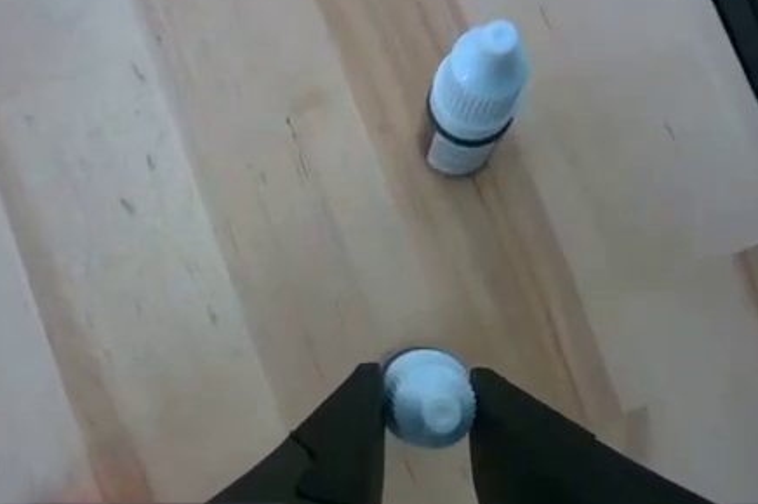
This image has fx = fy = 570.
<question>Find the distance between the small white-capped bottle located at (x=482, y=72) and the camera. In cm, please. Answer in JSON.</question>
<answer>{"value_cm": 9.8}</answer>
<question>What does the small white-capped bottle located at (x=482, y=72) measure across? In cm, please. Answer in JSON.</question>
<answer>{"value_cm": 1.7}</answer>
